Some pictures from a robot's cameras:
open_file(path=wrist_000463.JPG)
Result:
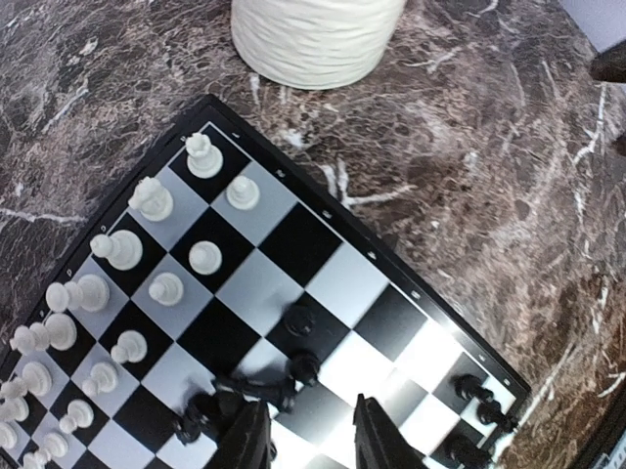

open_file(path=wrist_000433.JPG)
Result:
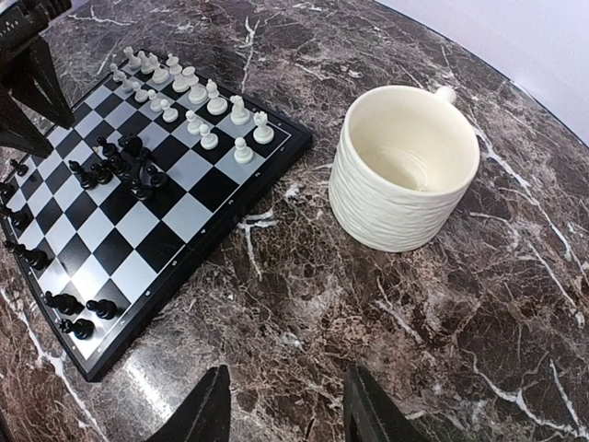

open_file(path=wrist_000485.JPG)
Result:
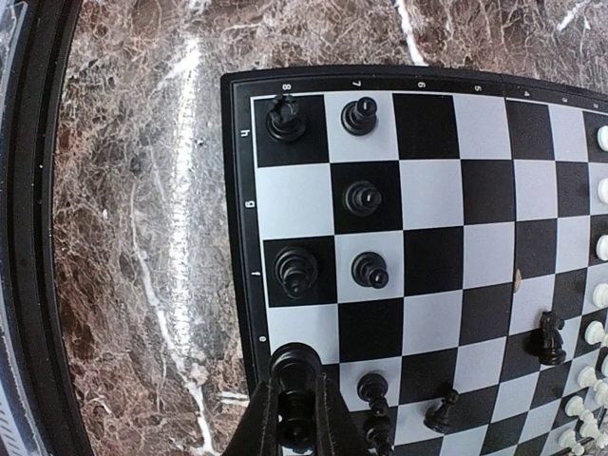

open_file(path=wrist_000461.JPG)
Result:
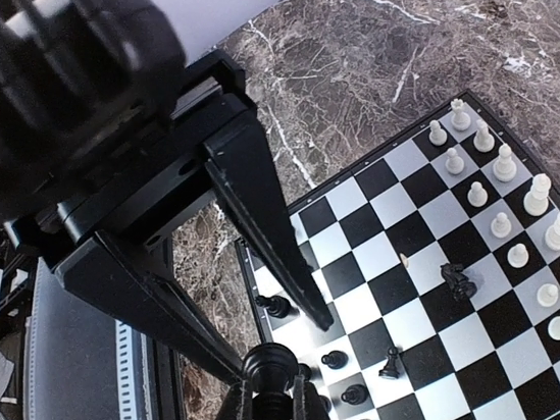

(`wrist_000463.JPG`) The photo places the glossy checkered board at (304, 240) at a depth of 6.6 inches.
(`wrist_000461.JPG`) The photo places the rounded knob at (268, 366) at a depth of 4.0 inches.
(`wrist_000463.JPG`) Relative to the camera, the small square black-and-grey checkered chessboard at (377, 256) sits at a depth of 6.8 inches.
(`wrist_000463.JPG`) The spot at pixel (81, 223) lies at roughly 6.6 inches from the camera.
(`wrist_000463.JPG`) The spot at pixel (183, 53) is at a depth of 7.3 inches.
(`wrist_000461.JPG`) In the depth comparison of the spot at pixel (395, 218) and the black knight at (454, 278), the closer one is the black knight at (454, 278).
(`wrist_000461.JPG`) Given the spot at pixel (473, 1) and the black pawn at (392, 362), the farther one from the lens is the spot at pixel (473, 1).
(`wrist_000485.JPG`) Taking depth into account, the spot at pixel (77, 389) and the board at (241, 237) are 6.7 inches apart.
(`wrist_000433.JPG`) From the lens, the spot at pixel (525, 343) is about 7.8 inches away.
